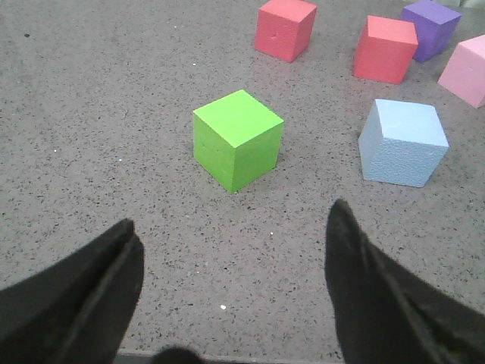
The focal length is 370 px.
When shrinking the frame from the left edge only, which survives the crop longest, the purple cube at (435,20) or the green cube at (238,132)? The purple cube.
If the green cube at (238,132) and the purple cube at (435,20) swapped places, would the green cube at (238,132) look smaller to the camera afterward? Yes.
Suppose a straight sweep across the picture passes the green cube at (238,132) and then the purple cube at (435,20). Does it end on the right or left side? Right.
